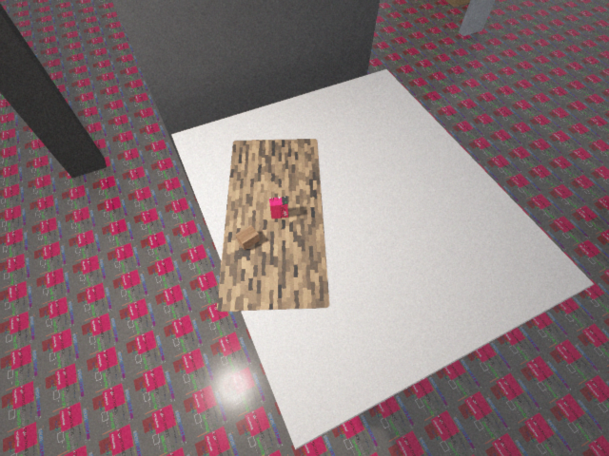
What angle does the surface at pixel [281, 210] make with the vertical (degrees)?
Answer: 0°
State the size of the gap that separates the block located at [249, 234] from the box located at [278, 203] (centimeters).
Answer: 5.7 cm
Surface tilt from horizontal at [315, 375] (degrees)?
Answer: 0°
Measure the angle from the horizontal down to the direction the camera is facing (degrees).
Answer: 58°
